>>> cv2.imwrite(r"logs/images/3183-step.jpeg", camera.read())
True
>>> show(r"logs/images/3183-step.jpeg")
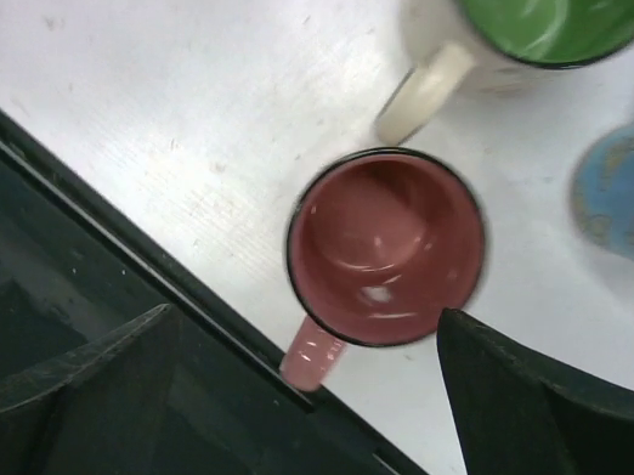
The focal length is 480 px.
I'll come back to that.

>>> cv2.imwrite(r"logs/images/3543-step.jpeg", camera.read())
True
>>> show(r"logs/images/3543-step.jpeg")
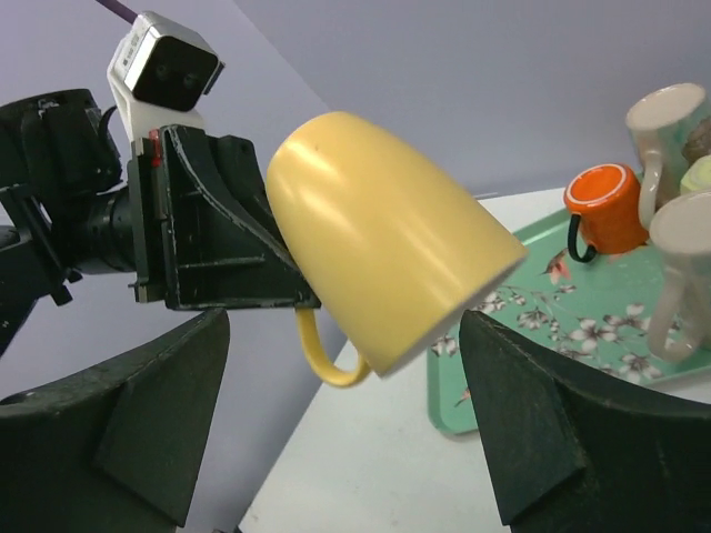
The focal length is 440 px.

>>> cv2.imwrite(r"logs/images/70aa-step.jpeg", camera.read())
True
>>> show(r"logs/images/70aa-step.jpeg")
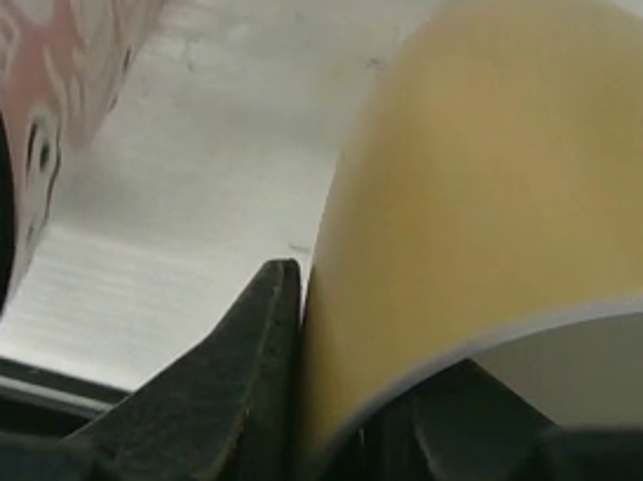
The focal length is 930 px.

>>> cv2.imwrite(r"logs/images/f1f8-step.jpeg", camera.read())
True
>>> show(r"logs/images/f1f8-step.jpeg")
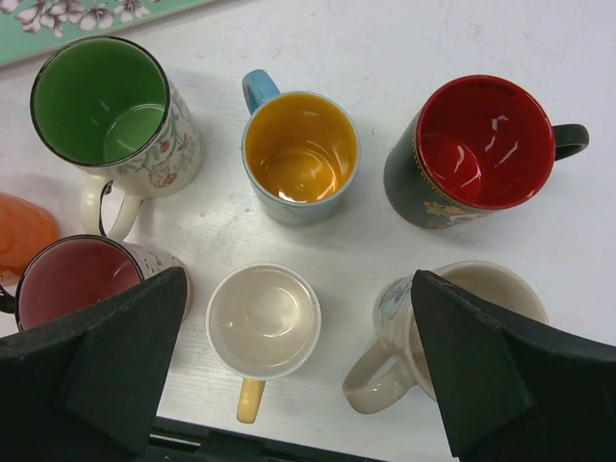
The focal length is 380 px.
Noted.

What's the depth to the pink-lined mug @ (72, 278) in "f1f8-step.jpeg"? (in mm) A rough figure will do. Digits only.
283
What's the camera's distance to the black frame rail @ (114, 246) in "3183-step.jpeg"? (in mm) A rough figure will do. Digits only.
330
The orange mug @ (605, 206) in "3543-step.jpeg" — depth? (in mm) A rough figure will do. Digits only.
514
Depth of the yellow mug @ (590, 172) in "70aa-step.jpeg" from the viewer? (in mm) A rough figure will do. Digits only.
102
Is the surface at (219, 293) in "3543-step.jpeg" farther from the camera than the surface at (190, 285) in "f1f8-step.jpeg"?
No
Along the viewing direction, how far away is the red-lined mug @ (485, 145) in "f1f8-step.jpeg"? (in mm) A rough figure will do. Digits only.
347
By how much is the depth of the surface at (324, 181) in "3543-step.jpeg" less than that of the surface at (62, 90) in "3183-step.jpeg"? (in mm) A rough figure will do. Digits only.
134
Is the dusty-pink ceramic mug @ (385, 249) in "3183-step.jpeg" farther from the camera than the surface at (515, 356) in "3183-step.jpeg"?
Yes
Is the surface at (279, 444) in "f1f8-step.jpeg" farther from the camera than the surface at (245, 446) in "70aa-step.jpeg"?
Yes
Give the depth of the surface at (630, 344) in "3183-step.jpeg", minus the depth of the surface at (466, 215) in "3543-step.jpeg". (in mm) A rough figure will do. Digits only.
157
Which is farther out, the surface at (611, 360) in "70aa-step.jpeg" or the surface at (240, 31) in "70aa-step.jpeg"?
surface at (240, 31) in "70aa-step.jpeg"
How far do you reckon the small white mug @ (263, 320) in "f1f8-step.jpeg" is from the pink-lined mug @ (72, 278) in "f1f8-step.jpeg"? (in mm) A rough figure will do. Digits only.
162
